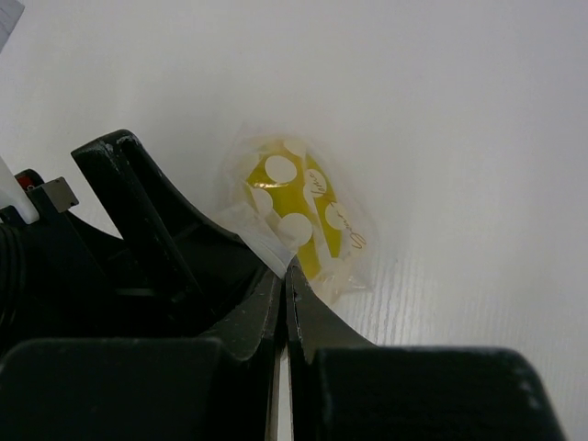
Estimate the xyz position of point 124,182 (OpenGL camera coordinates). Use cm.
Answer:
(-5.0, 1.2, -10.7)

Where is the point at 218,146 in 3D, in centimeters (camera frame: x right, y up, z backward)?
(-5.7, 5.7, -26.9)

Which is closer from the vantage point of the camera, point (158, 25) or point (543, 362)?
point (543, 362)

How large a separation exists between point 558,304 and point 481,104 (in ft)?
0.514

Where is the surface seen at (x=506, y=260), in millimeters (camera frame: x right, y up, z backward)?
(153, -27, -257)

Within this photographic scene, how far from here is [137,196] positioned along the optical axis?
0.108 metres

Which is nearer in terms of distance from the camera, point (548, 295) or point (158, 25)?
point (548, 295)

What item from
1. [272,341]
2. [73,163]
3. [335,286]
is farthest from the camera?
[73,163]

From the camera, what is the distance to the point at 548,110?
273 millimetres

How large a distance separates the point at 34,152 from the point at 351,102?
0.794ft

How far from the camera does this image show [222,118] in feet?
0.891

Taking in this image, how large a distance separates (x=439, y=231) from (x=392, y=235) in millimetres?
34

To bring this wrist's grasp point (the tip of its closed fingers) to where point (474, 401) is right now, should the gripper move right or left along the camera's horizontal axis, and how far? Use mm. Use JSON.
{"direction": "right", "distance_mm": 19}

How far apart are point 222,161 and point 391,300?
0.158 metres

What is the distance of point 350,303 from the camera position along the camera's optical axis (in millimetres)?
253

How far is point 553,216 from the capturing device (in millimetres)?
261

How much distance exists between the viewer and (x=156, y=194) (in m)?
0.117

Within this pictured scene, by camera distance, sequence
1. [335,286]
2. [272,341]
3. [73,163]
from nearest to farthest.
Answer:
[272,341] < [335,286] < [73,163]

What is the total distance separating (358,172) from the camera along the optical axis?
0.266 metres

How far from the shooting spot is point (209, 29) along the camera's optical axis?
11.13 inches

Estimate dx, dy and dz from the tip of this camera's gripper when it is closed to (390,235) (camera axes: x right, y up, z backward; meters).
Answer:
(0.073, 0.011, -0.110)

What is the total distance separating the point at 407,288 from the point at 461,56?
186mm

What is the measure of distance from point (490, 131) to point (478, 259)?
0.321 ft

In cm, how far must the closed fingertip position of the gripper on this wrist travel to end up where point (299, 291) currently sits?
3.6

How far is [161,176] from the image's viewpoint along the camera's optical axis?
0.380ft

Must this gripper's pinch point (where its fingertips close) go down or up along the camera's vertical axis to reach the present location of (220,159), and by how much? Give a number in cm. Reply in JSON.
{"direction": "up", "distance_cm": 6.8}
